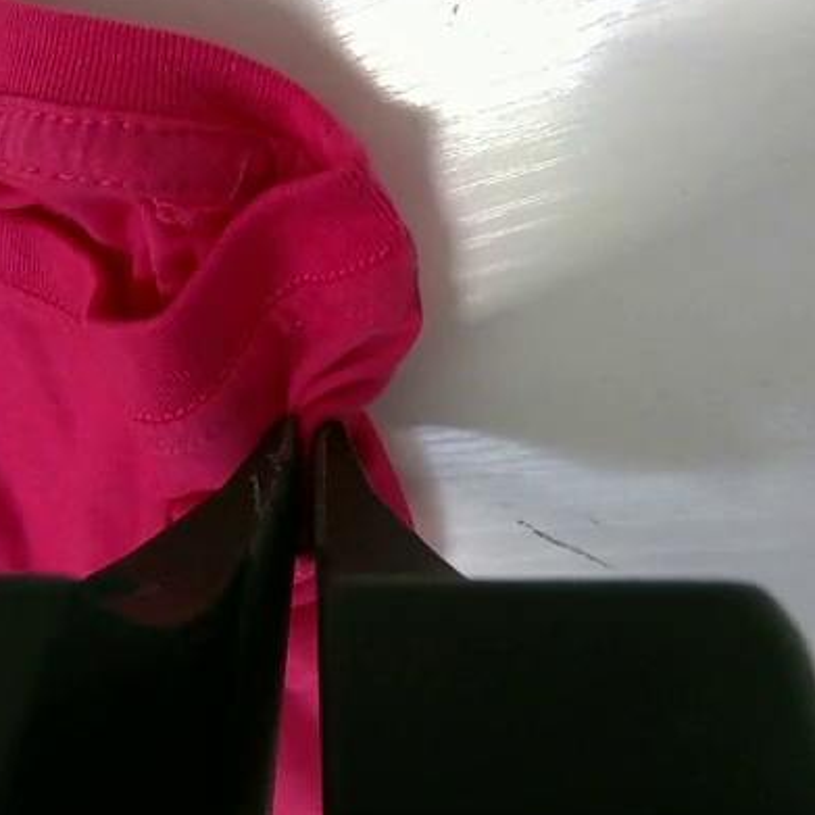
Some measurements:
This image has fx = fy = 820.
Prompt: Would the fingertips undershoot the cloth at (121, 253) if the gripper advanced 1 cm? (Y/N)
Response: Y

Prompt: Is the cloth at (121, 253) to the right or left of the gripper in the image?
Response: Left

